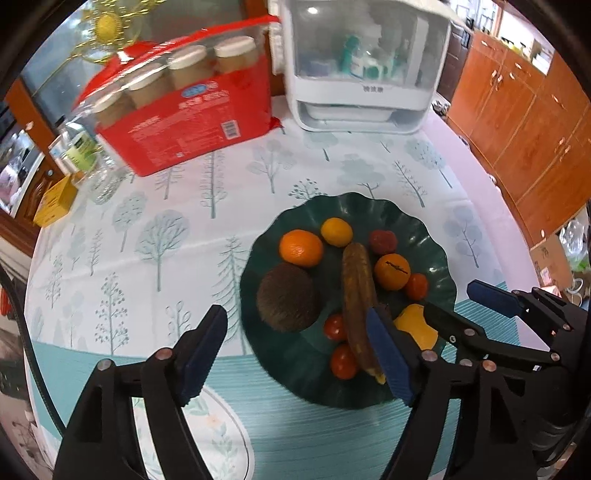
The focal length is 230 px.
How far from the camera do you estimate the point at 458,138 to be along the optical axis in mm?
361

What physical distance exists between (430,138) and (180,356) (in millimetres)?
502

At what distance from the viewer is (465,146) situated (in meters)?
0.350

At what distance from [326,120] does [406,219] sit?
22.7 cm

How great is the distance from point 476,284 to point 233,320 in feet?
0.811

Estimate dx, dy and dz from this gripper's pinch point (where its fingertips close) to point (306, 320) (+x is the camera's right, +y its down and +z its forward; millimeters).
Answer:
(11, 27, 62)

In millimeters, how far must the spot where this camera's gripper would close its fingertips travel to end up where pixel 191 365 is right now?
70

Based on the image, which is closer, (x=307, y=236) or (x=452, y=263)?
(x=307, y=236)

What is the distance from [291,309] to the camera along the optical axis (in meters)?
0.187

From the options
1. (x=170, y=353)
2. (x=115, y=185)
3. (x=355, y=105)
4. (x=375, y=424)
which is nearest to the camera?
(x=170, y=353)

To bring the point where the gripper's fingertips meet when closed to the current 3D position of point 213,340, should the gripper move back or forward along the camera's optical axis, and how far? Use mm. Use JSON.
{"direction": "back", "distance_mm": 35}

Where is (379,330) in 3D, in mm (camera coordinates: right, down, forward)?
(42, 39, 101)

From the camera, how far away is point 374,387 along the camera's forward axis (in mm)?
186

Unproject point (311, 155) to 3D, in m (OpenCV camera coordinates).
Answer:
(0.028, -0.149, 0.337)

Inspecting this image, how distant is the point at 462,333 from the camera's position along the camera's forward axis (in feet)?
0.322

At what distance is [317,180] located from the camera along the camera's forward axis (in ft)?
1.030

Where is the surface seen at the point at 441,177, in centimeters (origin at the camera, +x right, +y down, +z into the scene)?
(24.9, -12.4, 31.2)

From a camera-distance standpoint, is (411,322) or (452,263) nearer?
(411,322)

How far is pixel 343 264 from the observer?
221mm

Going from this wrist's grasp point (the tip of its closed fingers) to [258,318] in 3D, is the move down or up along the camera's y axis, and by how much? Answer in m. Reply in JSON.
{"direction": "down", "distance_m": 0.033}

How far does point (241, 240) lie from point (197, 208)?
0.305 feet

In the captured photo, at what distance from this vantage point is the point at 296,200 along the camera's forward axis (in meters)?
0.302

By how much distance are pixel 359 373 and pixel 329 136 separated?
1.180 feet

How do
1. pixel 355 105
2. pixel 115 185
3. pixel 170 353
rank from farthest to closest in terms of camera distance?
pixel 115 185 → pixel 355 105 → pixel 170 353

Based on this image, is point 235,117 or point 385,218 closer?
point 385,218

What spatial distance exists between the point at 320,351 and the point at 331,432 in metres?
0.096

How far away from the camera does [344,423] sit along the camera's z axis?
0.185 metres
